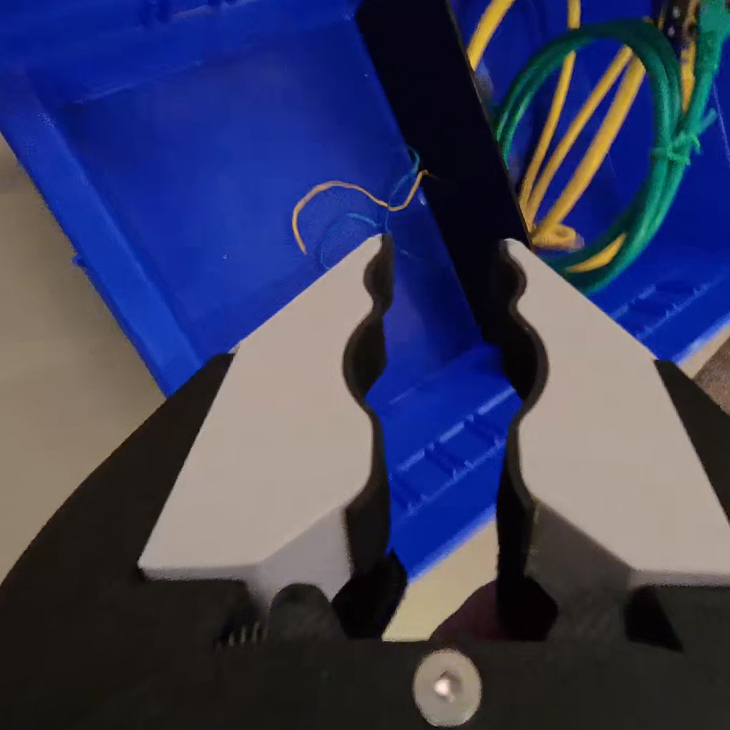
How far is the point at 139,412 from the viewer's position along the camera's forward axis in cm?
26.5

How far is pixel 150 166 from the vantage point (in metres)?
0.24

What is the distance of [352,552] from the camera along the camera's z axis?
7.6cm

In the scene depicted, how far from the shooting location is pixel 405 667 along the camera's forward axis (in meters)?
0.06

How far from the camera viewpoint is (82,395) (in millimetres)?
256

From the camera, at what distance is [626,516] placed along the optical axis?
0.221 feet

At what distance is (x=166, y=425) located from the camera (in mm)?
87

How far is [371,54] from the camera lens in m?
0.26

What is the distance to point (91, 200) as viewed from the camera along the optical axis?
0.19 m

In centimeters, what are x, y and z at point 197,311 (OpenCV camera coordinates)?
(-7.1, -2.7, 26.2)
